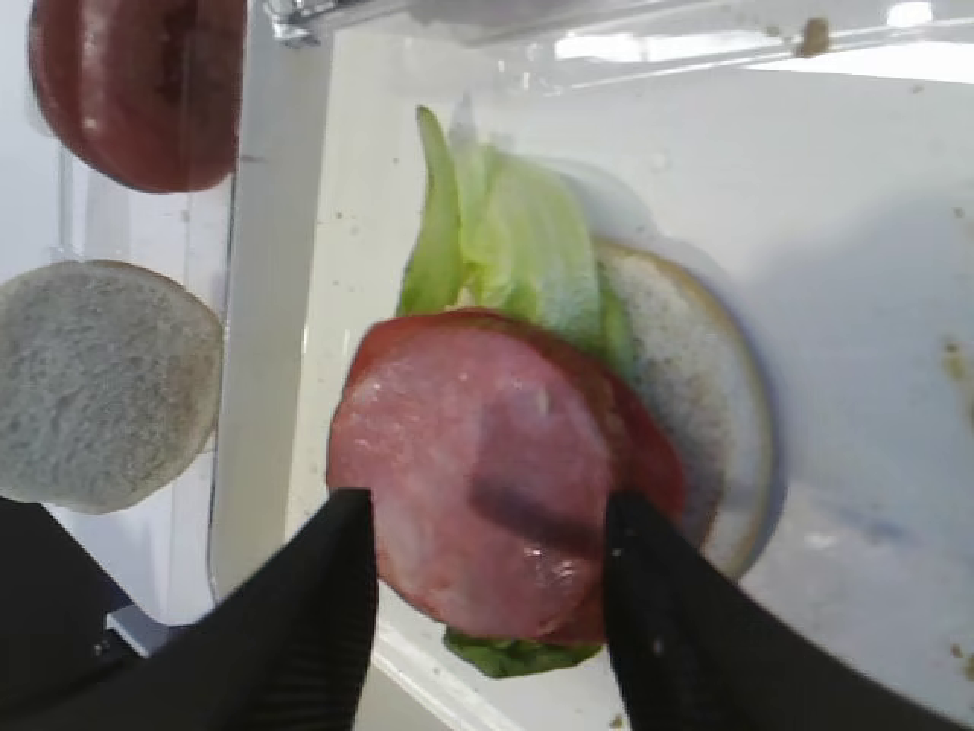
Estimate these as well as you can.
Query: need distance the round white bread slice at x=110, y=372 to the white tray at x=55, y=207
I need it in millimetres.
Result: 174
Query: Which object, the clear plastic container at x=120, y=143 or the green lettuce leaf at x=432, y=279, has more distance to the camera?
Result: clear plastic container
